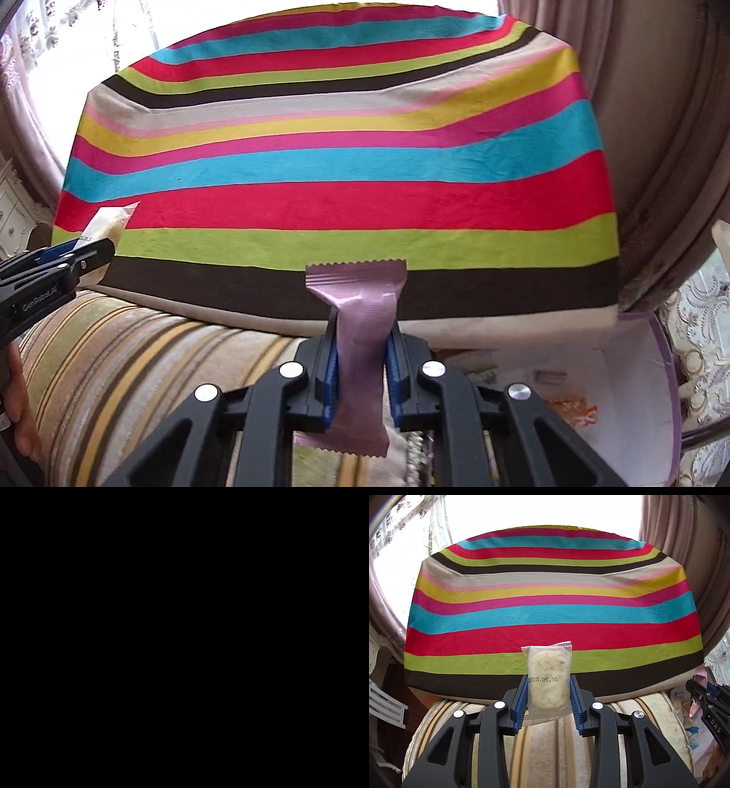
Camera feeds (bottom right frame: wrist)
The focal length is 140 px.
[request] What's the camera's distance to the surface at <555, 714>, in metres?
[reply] ~0.107 m
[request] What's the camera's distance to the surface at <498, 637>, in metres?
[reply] ~0.268 m
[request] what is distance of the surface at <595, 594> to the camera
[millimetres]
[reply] ~361 mm
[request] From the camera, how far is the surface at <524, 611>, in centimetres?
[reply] ~31.2 cm
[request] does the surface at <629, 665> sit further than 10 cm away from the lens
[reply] Yes
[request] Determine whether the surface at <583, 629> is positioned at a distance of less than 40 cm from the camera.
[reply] Yes
